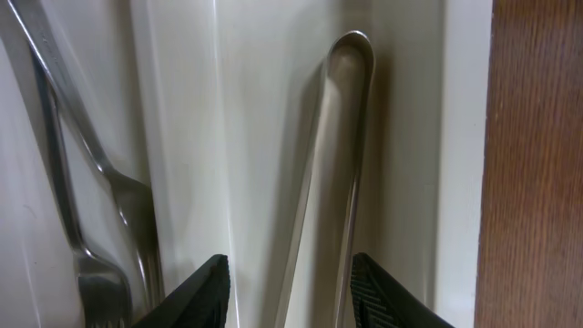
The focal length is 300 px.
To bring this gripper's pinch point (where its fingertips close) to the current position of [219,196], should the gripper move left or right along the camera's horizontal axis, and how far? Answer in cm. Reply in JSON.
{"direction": "left", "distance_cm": 3.5}

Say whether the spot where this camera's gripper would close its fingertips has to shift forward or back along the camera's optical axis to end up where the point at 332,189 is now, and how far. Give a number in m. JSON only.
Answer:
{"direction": "forward", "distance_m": 0.051}

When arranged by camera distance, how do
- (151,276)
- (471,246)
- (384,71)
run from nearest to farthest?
(471,246), (384,71), (151,276)

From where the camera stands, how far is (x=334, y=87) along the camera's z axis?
13.8cm

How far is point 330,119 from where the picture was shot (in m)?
0.141

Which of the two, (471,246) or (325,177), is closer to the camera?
(471,246)

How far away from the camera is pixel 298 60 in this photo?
5.51 inches

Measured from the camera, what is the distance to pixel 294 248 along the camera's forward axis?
153 millimetres

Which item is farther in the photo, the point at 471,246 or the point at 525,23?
the point at 525,23

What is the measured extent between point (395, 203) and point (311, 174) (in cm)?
4.1

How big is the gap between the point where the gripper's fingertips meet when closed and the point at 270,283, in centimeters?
7.0

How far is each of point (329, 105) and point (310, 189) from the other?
0.042 m

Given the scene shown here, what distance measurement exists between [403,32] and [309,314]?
0.145 metres

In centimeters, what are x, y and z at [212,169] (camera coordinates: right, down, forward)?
(-3.9, 0.3, 14.5)

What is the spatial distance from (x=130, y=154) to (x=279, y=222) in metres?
0.080

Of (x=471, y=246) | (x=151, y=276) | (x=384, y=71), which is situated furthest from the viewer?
(x=151, y=276)

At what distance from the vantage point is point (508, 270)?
0.165 metres

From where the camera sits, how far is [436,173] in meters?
0.102

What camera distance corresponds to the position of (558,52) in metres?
0.147

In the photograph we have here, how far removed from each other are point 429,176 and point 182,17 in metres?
0.123

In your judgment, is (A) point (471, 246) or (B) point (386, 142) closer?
(A) point (471, 246)

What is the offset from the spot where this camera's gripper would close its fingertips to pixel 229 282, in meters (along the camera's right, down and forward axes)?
(-0.020, 0.006, 0.004)

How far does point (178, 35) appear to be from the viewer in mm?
132

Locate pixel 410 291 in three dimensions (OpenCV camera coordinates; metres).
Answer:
(0.049, 0.053, 0.123)

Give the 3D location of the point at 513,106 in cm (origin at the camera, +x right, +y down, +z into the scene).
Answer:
(11.4, -3.0, 15.1)

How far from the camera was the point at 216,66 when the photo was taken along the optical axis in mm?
141
